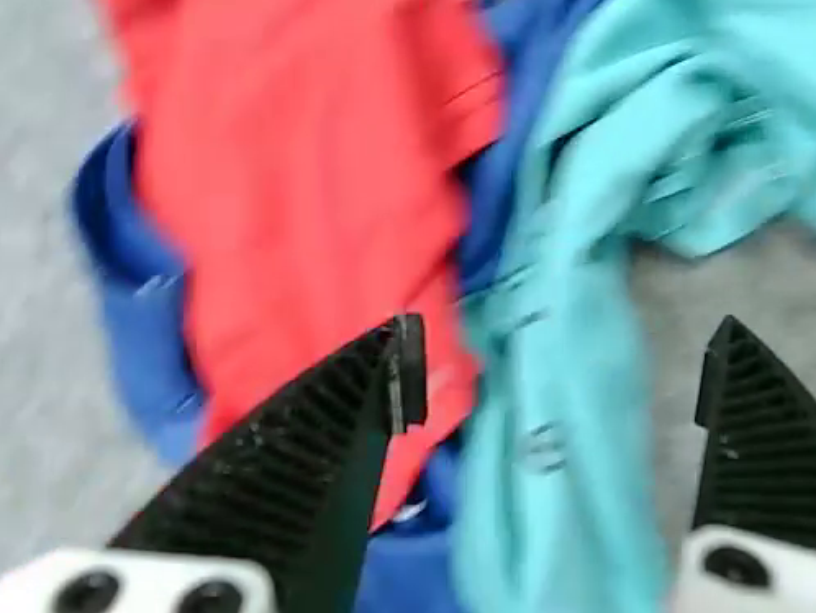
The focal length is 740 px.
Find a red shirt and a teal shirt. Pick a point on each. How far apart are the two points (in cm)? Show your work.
Red shirt: at (287, 100), depth ≈ 24.1 cm
Teal shirt: at (787, 59), depth ≈ 22.6 cm
Gap in the image plane ≈ 15.5 cm
Depth gap = 24.1 - 22.6 = 1.5 cm
Distance = √(gap in the image plane² + depth gap²) = √(15.5² + 1.5²) = 15.6 cm
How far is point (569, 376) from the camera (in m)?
0.215
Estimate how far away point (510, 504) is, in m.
0.218
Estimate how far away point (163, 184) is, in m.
0.249
